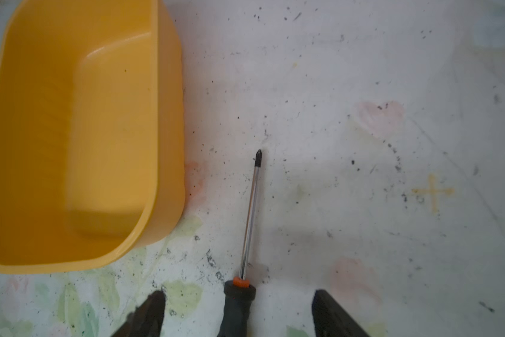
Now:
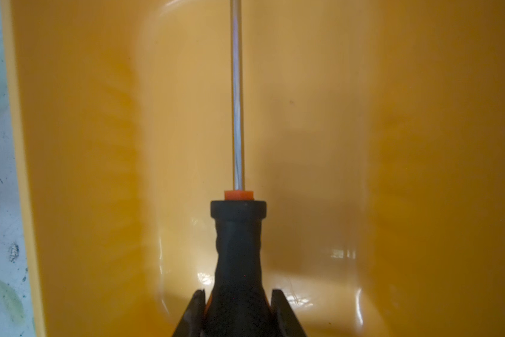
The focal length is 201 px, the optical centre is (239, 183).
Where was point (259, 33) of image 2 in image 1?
[138, 58]
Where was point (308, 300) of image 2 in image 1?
hidden
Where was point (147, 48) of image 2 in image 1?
[85, 70]
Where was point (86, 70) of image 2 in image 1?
[43, 72]
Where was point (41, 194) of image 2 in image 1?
[1, 113]
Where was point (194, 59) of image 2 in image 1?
[107, 73]
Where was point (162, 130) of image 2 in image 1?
[87, 108]
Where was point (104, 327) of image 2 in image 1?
[20, 202]
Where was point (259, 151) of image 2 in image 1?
[136, 113]
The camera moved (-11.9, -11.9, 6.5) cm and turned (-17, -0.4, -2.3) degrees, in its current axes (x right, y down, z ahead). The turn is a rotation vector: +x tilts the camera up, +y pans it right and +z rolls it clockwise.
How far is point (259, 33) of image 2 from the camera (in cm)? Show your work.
Same point in image 1: (138, 58)
Lens distortion: small, but non-square pixels can throw off triangulation
Depth ≈ 11.5 cm
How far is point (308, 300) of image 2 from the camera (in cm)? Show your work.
Same point in image 1: hidden, so can't triangulate
Depth ≈ 12.6 cm
